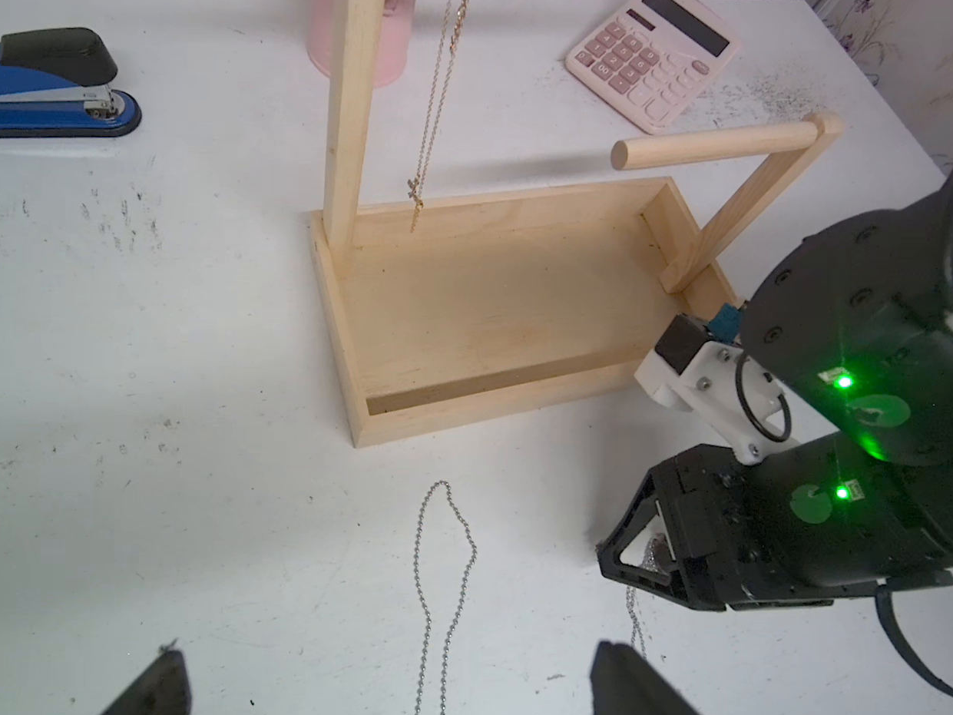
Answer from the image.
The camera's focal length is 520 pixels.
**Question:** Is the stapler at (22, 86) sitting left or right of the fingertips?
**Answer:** left

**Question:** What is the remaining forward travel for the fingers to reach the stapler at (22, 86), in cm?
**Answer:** 33

